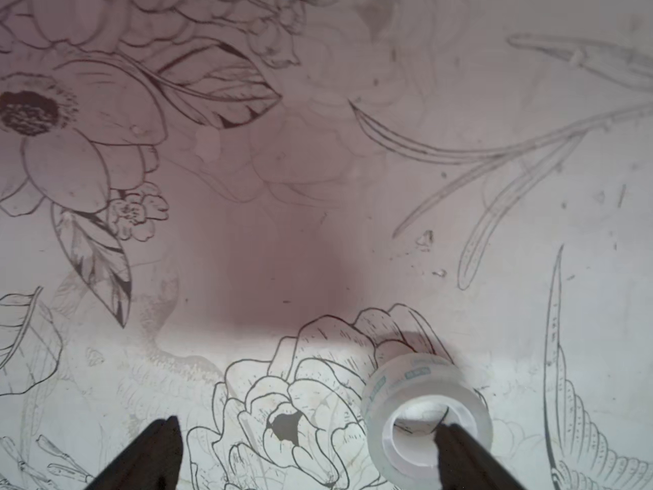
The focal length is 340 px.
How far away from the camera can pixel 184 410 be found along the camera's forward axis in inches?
5.67

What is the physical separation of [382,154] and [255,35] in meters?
0.058

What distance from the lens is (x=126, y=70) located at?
11.7cm

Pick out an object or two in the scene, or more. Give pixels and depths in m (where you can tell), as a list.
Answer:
- small clear roll [403, 379]
- table [310, 186]: 0.127 m

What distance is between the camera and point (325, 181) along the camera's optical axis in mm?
126

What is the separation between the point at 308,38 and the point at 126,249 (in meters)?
0.099

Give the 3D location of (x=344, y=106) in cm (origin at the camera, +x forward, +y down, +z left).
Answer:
(12.1, -4.6, -0.6)

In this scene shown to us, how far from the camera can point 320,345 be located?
14.0 centimetres

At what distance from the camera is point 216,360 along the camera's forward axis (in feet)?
0.458

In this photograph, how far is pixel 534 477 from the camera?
155 millimetres

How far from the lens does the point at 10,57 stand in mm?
114

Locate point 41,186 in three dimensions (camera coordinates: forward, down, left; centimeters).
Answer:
(12.3, -2.1, 10.8)

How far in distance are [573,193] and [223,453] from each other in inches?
6.78

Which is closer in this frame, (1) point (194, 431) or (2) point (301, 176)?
(2) point (301, 176)

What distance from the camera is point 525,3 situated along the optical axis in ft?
0.382

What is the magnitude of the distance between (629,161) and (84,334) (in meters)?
0.217

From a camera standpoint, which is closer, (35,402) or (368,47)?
(368,47)

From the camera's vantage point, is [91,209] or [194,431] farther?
[194,431]
